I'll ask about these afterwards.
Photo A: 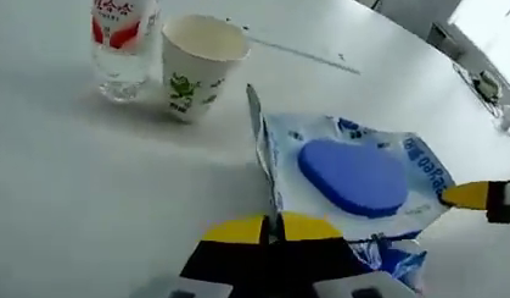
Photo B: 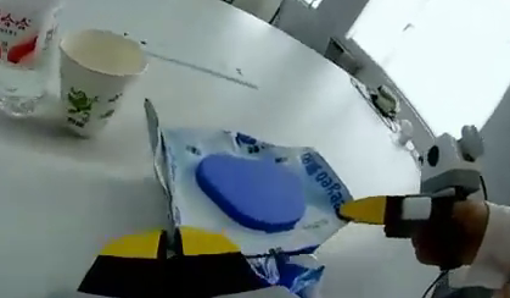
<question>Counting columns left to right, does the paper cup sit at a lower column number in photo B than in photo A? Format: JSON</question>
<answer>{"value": "yes"}</answer>
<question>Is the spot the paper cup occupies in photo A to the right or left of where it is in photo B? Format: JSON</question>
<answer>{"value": "right"}</answer>
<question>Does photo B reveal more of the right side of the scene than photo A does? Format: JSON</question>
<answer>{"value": "yes"}</answer>
